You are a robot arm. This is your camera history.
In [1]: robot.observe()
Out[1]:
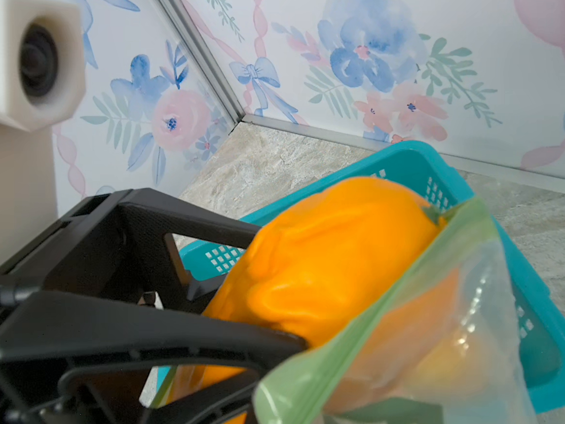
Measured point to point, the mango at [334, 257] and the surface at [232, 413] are 0.055 meters apart.
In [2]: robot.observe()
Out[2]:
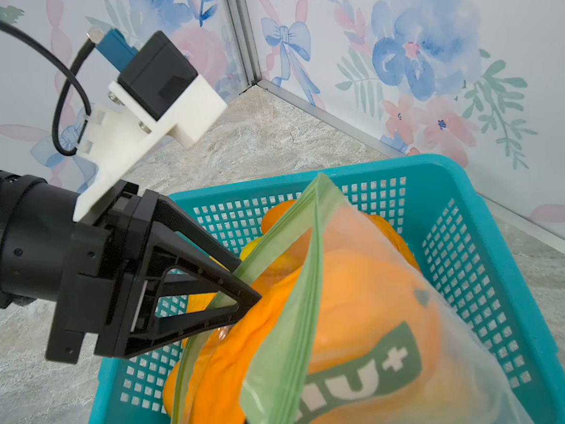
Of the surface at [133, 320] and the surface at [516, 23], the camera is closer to the surface at [133, 320].
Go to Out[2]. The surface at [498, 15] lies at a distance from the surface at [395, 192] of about 0.190 meters.
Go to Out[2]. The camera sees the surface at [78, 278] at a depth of 0.142 meters.
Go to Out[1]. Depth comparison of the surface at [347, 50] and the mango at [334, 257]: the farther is the surface at [347, 50].
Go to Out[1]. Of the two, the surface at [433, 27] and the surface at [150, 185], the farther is the surface at [150, 185].
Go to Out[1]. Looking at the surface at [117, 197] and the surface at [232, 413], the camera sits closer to the surface at [232, 413].
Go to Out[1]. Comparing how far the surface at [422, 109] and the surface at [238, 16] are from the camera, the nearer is the surface at [422, 109].
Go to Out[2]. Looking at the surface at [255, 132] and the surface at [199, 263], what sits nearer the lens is the surface at [199, 263].
